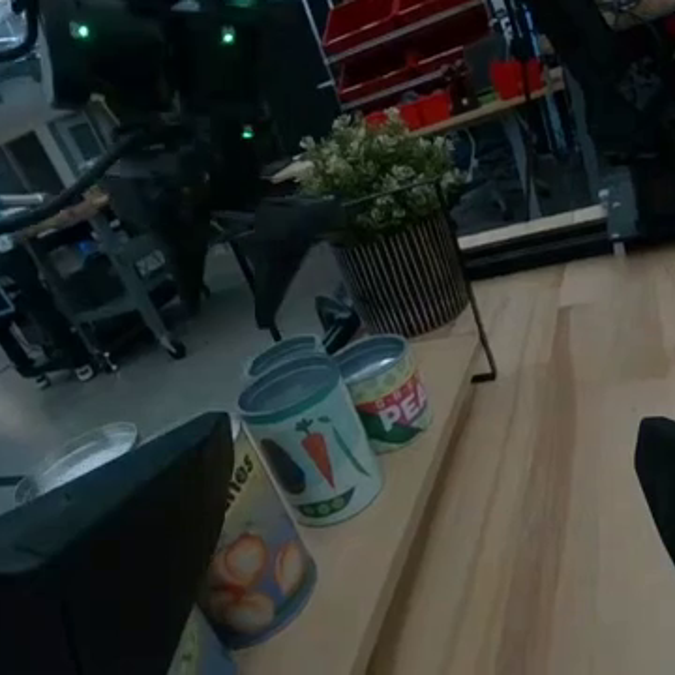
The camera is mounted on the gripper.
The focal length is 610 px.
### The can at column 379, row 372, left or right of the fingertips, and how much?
20 mm left.

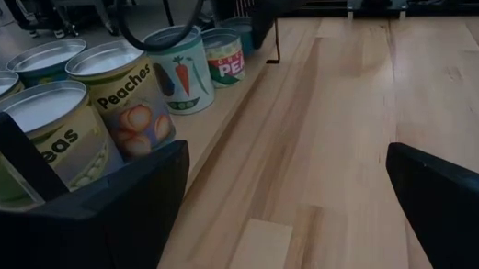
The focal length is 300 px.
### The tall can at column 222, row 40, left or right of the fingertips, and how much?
68 mm left.

